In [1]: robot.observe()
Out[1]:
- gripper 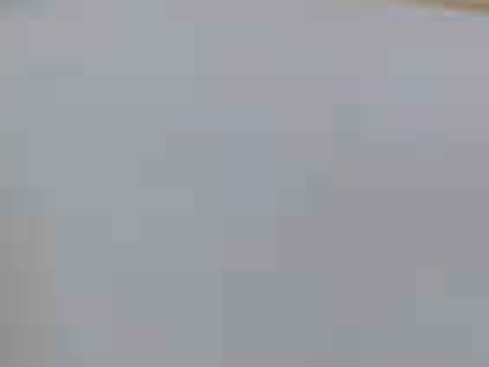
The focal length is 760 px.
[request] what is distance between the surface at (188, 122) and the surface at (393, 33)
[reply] ~152 mm
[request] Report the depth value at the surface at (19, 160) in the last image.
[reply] 307 mm, roughly.
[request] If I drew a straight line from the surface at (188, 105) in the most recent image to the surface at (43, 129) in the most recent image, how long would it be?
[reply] That's roughly 67 mm.
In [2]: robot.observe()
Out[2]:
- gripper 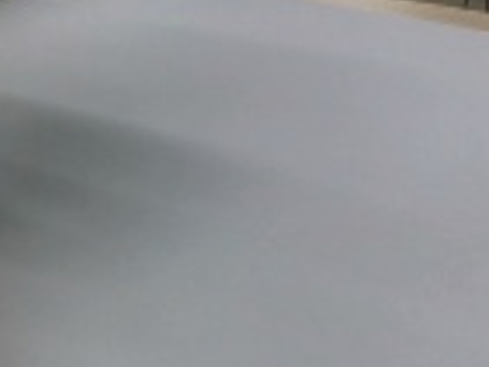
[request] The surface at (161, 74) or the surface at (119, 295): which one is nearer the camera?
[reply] Closer: the surface at (119, 295)
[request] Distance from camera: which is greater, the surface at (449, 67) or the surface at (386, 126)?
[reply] I'd go with the surface at (449, 67).
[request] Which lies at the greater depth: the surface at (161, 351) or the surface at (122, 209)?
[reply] The surface at (122, 209) is further.
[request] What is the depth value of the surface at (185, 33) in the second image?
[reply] That's 453 mm.
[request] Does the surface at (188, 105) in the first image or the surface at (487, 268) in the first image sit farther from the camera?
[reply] Looks like the surface at (188, 105) in the first image.
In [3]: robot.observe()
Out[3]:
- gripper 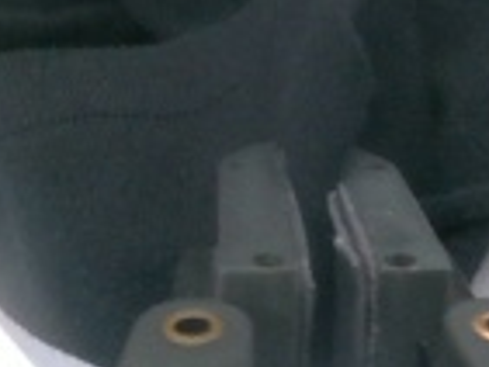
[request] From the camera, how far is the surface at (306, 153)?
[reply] It's roughly 117 mm from the lens.
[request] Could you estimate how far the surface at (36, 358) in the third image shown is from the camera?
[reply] The camera is 164 mm from the surface at (36, 358) in the third image shown.
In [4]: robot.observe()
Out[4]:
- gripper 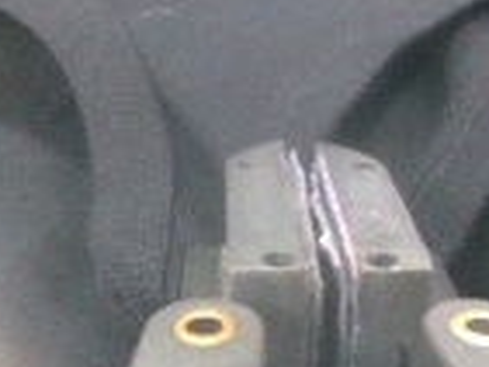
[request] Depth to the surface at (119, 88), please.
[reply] I'd estimate 187 mm.
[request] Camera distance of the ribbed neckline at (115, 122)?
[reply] That's 183 mm.
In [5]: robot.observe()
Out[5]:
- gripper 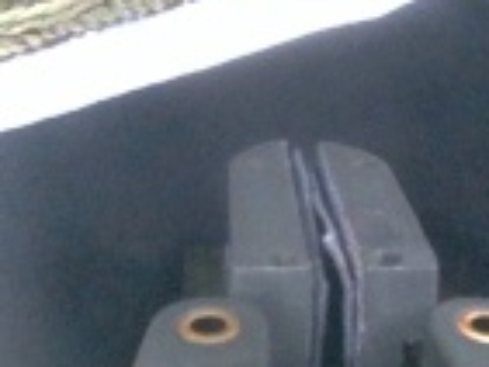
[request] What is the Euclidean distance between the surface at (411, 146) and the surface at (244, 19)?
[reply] Around 50 mm, point to point.
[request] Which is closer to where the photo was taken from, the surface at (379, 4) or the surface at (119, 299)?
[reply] The surface at (119, 299) sits closer.
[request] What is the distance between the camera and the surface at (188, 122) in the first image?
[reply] I'd estimate 335 mm.
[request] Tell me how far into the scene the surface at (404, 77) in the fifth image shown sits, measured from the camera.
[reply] About 157 mm.
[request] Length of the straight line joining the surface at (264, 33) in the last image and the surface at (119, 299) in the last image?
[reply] My estimate is 76 mm.
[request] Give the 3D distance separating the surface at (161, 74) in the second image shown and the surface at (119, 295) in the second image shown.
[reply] Roughly 182 mm in a straight line.
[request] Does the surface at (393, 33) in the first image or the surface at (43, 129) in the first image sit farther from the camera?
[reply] The surface at (393, 33) in the first image, I'd say.
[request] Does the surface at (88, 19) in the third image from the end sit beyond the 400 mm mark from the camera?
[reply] No.
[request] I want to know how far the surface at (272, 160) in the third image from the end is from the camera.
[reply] 115 mm or so.
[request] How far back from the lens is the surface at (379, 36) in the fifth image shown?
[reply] Looks like 164 mm.
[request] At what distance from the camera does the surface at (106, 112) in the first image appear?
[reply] Maybe 346 mm.
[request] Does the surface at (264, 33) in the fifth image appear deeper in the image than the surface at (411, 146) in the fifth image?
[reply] Yes.
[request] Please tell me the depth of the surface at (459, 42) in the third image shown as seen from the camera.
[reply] It's about 158 mm away.
